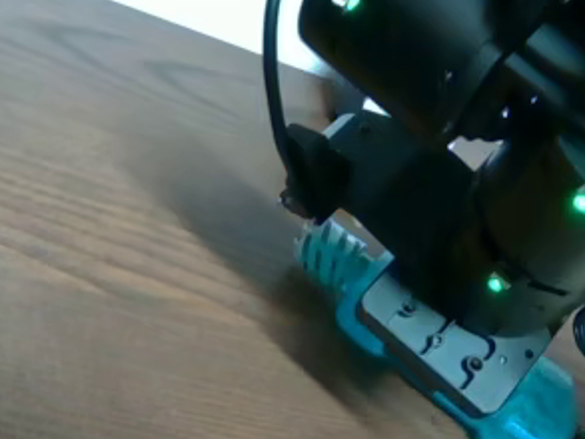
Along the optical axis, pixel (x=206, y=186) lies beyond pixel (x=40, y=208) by 3 in.
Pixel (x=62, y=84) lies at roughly 17 in from the camera.
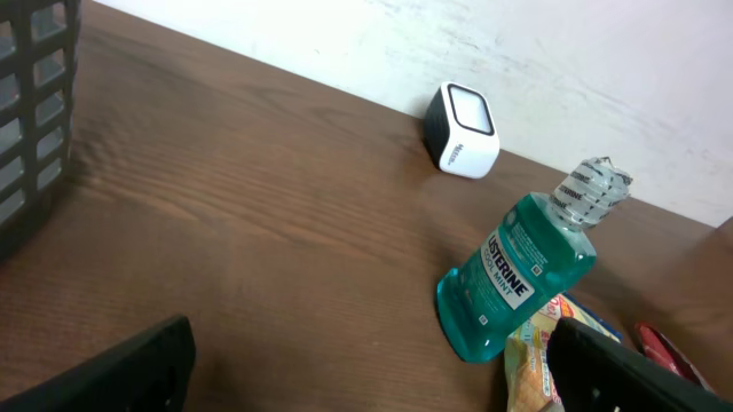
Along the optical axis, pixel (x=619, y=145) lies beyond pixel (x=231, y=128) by 12 in.
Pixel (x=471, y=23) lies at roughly 21 in from the camera.
